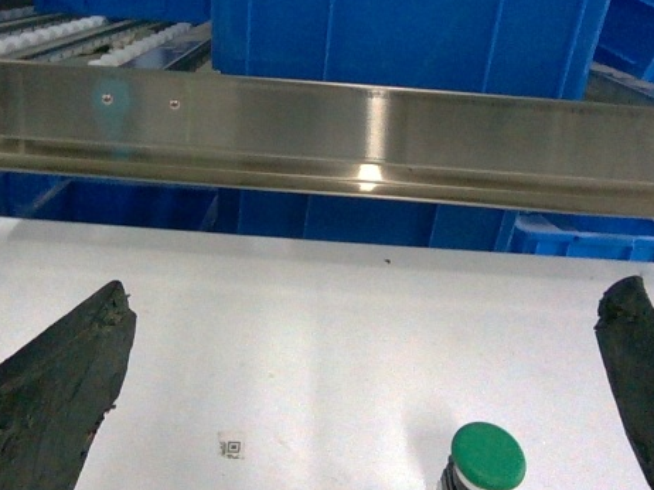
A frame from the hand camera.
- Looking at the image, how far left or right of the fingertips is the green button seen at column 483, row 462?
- Right: 7.3 centimetres
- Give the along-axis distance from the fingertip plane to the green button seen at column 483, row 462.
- 9.4 centimetres
